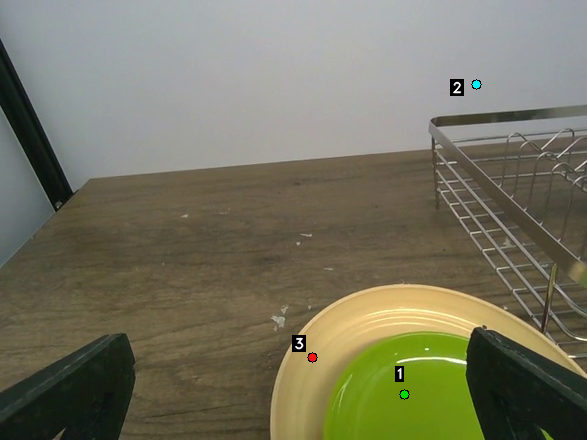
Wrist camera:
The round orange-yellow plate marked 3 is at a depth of 24.6 centimeters.
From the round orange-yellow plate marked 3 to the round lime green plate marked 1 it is 6.3 centimeters.
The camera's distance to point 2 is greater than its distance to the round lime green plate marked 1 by 36.0 centimeters.
